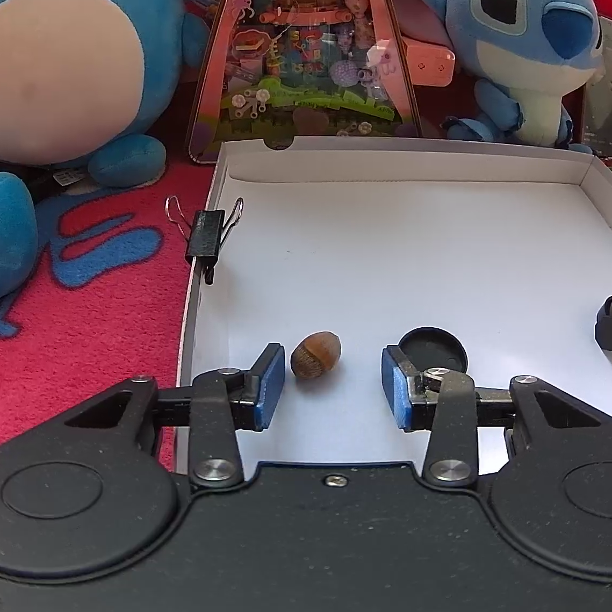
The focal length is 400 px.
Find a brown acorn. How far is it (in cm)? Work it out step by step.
Pixel: (315, 354)
Endpoints: (307, 337), (324, 374)
Apparent span = sqrt((324 - 307)**2 + (374 - 337)**2) = 41 px
Real span ~ 1.8 cm
Distance from the camera = focal length * real span / apparent span = 400 * 1.8 / 41 = 17.6 cm
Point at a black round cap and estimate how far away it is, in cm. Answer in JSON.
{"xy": [433, 351], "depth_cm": 17.9}
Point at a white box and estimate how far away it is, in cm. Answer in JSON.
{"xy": [392, 146], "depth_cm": 26.6}
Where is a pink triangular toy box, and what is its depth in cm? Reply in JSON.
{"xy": [301, 26], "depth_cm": 24.7}
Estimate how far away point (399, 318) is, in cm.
19.8
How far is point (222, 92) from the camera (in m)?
0.267
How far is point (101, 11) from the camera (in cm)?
18.2
